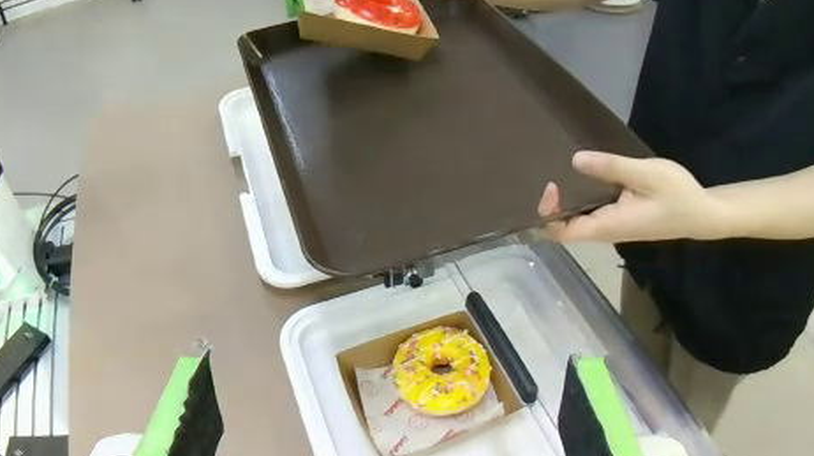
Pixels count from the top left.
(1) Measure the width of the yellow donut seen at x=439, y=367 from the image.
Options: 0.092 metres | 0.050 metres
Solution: 0.092 metres
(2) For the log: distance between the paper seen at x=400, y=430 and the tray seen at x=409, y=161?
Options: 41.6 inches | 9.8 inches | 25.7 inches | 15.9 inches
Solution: 9.8 inches
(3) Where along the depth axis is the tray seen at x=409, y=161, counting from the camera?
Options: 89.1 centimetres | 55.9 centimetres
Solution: 55.9 centimetres
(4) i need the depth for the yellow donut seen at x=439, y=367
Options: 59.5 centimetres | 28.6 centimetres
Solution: 59.5 centimetres
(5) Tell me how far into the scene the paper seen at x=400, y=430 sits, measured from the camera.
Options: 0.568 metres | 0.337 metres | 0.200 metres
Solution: 0.568 metres
